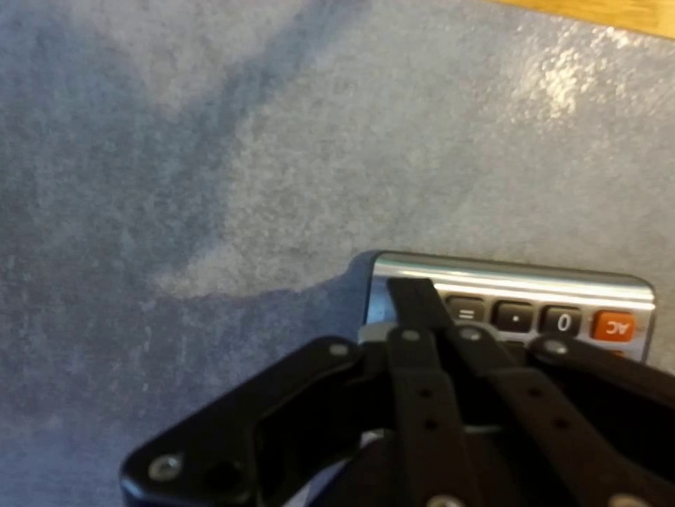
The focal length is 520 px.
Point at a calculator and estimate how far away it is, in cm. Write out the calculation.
Location: (534, 300)
Edge pixels: (369, 282), (653, 321)
Size in pixels = √((653 - 369)² + (321 - 282)²) = 287 px
Real size ≈ 10.1 cm
Distance = focal length · real size / size in pixels = 520 · 10.1 / 287 = 18.3 cm
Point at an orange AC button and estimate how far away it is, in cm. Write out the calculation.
Location: (614, 322)
Edge pixels: (595, 325), (634, 328)
Size in pixels = √((634 - 595)² + (328 - 325)²) = 39 px
Real size ≈ 1.4 cm
Distance = focal length · real size / size in pixels = 520 · 1.4 / 39 = 18.7 cm
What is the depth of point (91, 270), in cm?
18.0
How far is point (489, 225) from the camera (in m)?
0.18
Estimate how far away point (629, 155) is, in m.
0.18
